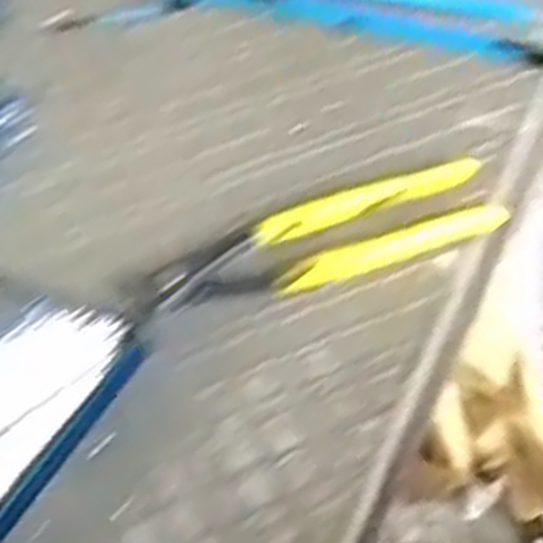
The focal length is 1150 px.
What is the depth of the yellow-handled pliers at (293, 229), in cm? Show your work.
Opposite edges: (130, 312), (499, 205)
Real size across the view: about 17.9 cm
Apparent size = sqrt((499 - 130)^2 + (312 - 205)^2) = 384 px
Depth = focal length * real size / apparent size = 1150 * 17.9 / 384 = 53.6 cm
